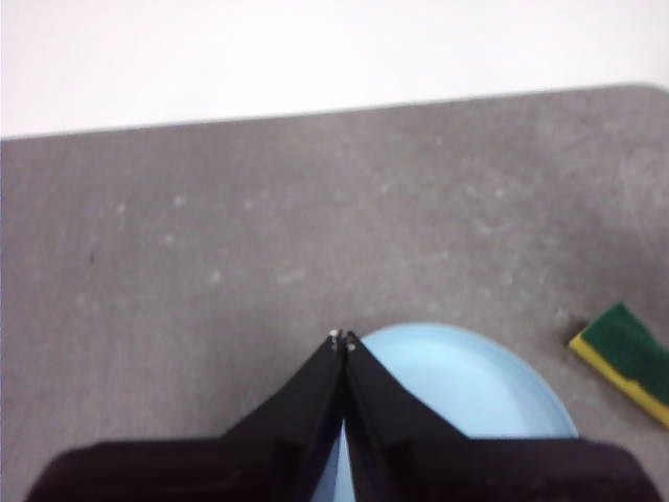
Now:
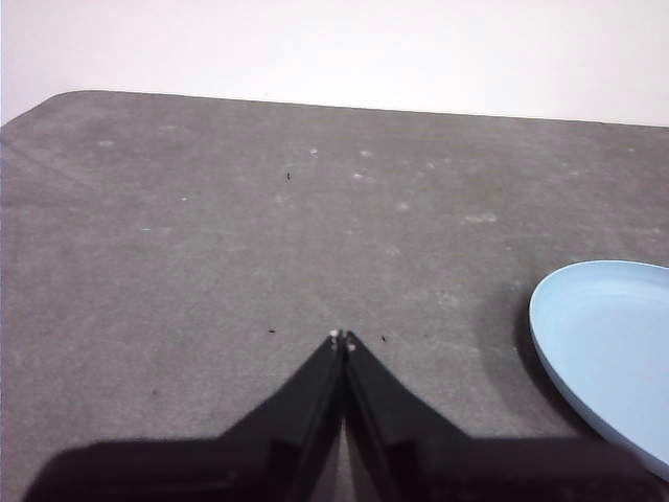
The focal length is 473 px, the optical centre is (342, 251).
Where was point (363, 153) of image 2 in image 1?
[176, 200]
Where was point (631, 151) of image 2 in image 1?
[439, 143]
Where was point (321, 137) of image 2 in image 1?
[130, 183]
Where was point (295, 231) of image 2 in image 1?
[99, 344]
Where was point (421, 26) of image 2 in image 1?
[220, 36]
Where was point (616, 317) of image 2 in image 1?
hidden
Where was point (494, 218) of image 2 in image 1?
[304, 272]
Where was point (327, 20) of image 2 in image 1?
[112, 41]
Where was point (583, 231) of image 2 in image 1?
[382, 271]
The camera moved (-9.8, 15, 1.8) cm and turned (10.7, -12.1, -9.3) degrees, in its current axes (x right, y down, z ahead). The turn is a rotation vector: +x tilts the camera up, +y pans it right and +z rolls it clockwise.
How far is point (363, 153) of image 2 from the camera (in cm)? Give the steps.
Match in image 1: (176, 200)
Lens distortion: small
Corrected for the turn = (176, 200) rotated by (-10.7, 12.1, 9.3) degrees = (285, 272)
Disparity in y = 272 - 153 = 119 px
Pixels from centre = 272 - 251 = 21 px
Depth = (focal length * move down - pixels from centre * move ahead) / disparity = (473 * 15 - 21 * 1.8) / 119 = (7095 - 37.8) / 119 = 7057.2 / 119 = 59.3 cm
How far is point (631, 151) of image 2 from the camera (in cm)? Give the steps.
Match in image 1: (439, 143)
Lens distortion: small
Corrected for the turn = (439, 143) rotated by (-10.7, 12.1, 9.3) degrees = (556, 255)
Disparity in y = 255 - 151 = 104 px
Pixels from centre = 255 - 251 = 4 px
Depth = (focal length * move down - pixels from centre * move ahead) / disparity = (473 * 15 - 4 * 1.8) / 104 = (7095 - 7.2) / 104 = 7087.8 / 104 = 68.2 cm
